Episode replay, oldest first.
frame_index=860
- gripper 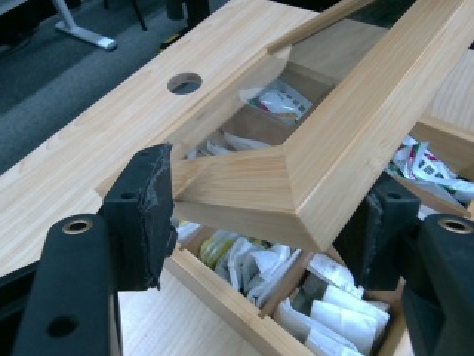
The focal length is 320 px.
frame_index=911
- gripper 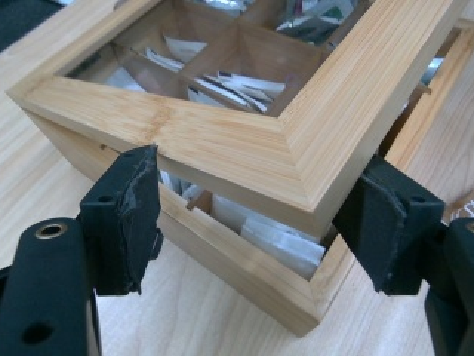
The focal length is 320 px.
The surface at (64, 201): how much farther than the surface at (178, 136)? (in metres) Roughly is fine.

approx. 0.14 meters

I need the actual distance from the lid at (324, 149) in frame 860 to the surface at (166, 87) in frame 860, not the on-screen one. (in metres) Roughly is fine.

approx. 0.40 meters

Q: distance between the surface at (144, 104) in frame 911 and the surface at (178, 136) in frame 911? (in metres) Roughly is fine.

approx. 0.04 meters

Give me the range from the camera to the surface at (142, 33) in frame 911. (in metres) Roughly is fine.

approx. 0.26 meters

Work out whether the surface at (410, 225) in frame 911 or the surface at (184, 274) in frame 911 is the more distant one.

the surface at (184, 274) in frame 911

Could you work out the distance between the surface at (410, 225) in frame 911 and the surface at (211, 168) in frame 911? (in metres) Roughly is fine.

approx. 0.05 meters

